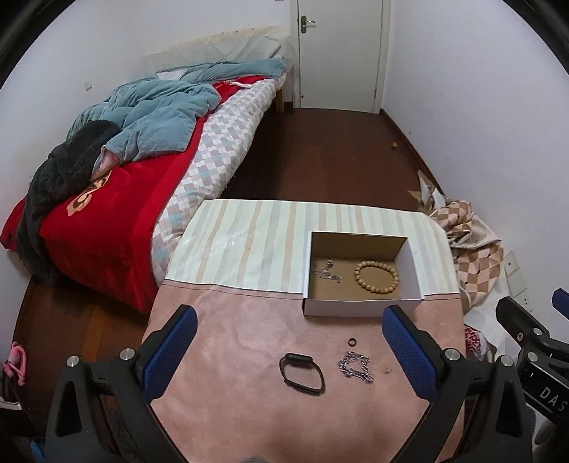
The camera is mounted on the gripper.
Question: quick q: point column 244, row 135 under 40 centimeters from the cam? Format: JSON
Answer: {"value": false}

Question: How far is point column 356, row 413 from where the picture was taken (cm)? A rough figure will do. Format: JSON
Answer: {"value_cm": 23}

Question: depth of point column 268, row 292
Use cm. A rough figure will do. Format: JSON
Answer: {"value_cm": 37}

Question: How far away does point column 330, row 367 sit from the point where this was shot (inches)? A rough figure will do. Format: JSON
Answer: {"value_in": 11}

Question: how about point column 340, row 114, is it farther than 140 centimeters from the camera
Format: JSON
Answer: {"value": true}

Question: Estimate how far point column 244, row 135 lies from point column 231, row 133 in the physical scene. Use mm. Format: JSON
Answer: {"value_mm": 51}

